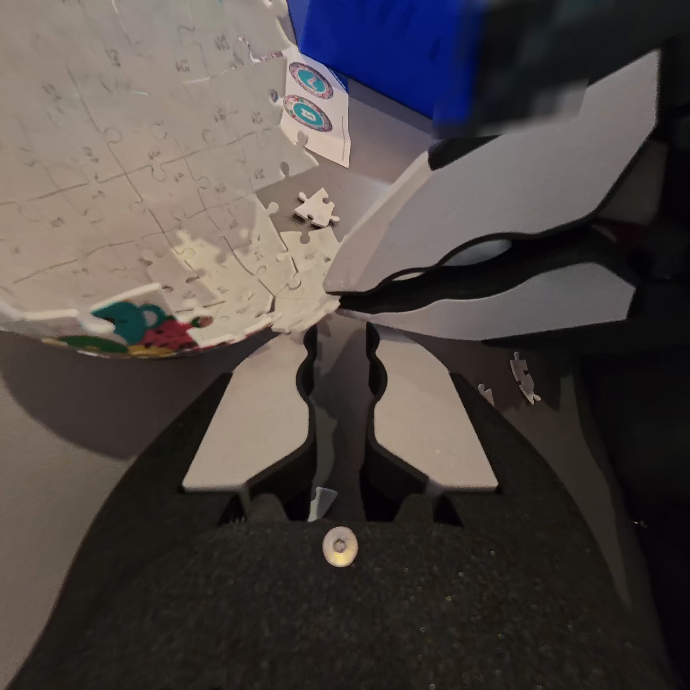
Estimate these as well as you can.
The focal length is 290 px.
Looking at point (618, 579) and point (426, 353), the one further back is point (618, 579).
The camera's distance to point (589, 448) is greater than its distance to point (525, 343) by 168 mm.
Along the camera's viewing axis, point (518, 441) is 72 mm out.
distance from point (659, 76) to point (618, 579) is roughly 320 mm
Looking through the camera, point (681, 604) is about 219 mm away.
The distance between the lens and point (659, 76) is 52 mm.
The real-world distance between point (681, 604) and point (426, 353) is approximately 318 mm.
